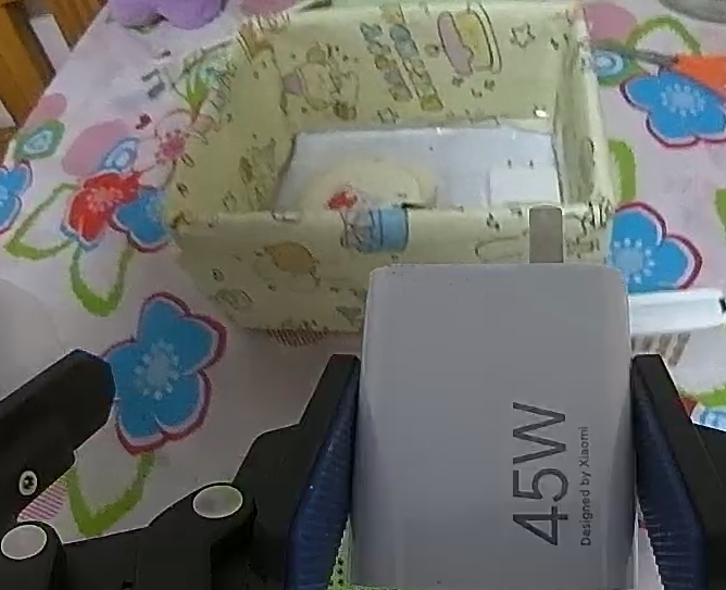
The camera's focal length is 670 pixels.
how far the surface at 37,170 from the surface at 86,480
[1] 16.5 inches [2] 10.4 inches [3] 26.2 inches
2
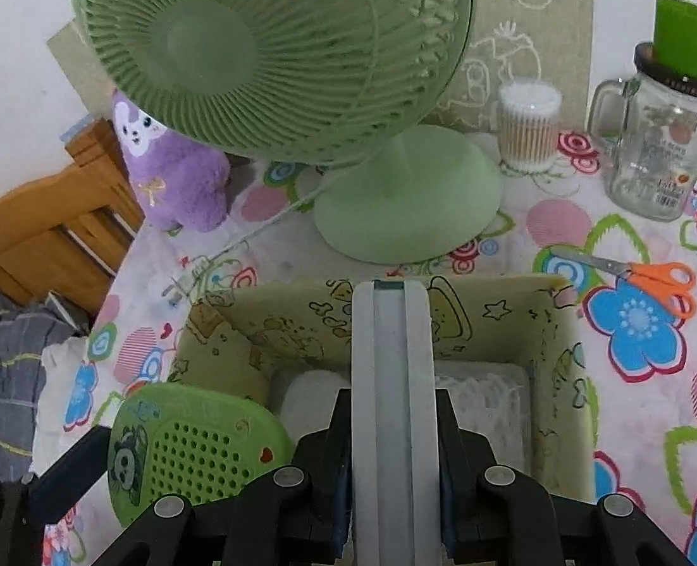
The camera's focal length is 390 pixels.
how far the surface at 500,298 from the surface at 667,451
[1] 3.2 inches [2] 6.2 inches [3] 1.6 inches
2
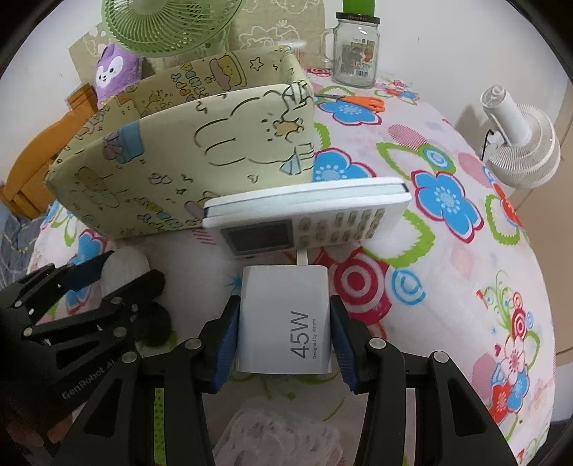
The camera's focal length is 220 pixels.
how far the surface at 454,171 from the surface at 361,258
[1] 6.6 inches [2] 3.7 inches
1
